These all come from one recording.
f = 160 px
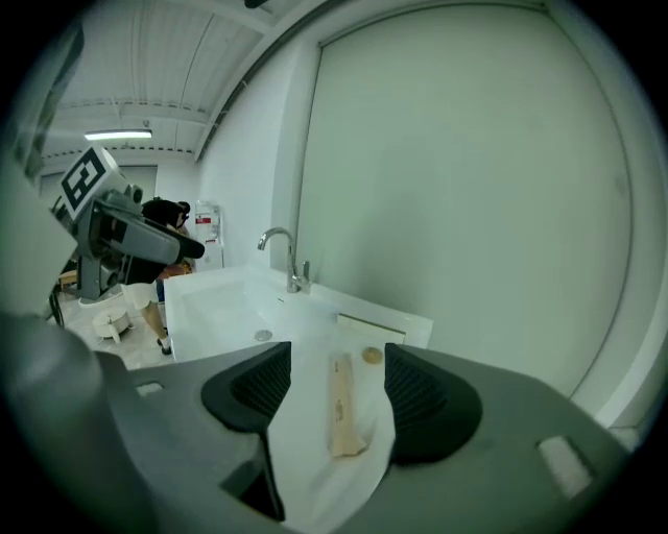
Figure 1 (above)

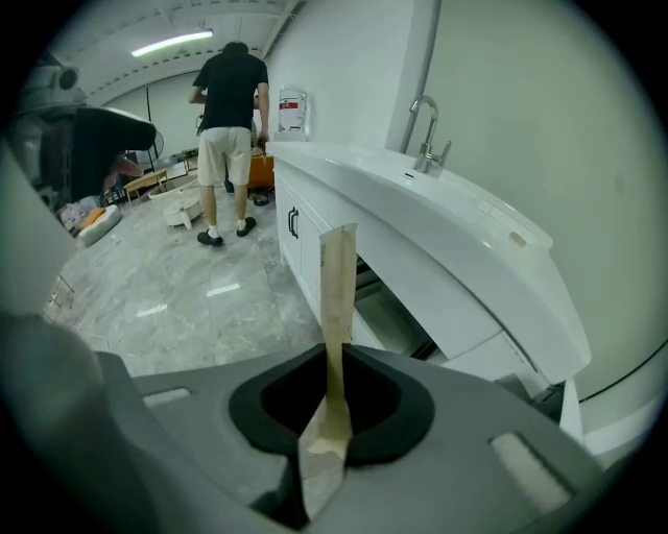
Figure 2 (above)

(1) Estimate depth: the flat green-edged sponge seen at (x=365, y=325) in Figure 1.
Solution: The camera is 416 mm from the flat green-edged sponge seen at (x=365, y=325) in Figure 1.
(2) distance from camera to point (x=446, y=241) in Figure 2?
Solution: It's roughly 137 mm from the lens.
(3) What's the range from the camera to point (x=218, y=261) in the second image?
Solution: Roughly 1021 mm.
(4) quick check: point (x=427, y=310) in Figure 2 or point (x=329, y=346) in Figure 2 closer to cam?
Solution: It looks like point (x=329, y=346) in Figure 2 is nearer.
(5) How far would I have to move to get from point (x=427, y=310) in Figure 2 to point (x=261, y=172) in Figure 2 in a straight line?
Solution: Somewhere around 2143 mm.
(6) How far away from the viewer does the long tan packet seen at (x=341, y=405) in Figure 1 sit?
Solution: Maybe 205 mm.
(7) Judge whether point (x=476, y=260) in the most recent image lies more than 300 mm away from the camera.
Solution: nope
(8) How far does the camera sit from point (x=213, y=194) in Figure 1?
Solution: That's 1571 mm.
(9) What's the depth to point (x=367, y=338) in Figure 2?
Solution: About 338 mm from the camera.
